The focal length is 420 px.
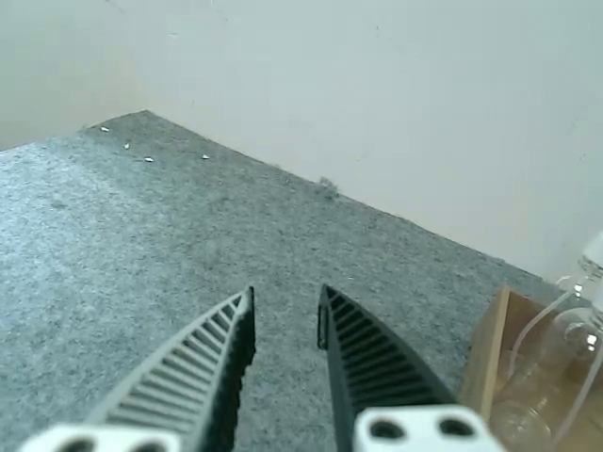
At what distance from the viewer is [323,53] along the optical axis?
511 mm

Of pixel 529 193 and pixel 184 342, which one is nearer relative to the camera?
pixel 184 342

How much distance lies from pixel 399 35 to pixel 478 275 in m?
0.28

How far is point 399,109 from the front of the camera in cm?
50.3

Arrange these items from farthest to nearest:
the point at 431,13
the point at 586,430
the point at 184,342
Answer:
the point at 431,13 > the point at 586,430 > the point at 184,342

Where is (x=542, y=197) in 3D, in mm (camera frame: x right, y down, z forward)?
(270, -36, 477)

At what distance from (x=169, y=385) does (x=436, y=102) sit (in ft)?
1.54

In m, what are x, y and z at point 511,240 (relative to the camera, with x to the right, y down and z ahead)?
(0.256, 0.014, 0.518)

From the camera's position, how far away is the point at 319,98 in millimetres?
540

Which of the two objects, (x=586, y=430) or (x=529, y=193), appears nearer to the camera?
(x=586, y=430)

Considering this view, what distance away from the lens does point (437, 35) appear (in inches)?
17.74

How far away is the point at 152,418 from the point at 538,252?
0.53 m

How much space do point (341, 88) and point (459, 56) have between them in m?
0.14

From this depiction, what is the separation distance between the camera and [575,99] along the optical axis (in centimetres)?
42.0

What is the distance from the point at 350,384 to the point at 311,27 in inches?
19.53

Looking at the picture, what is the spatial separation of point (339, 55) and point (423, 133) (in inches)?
5.35

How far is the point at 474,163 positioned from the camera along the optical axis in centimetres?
49.3

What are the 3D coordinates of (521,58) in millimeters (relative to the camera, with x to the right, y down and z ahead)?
(221, -171, 426)

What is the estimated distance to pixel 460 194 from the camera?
522 mm

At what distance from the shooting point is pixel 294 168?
608 mm

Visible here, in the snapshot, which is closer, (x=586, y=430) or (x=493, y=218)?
(x=586, y=430)

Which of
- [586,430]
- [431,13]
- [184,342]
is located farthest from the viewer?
[431,13]

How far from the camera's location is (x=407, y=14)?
45.5 centimetres
